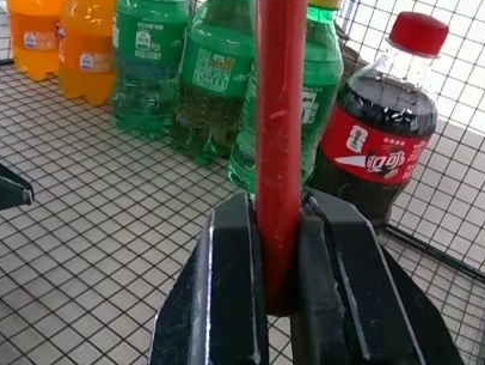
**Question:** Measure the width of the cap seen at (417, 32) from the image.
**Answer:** 2.9 cm

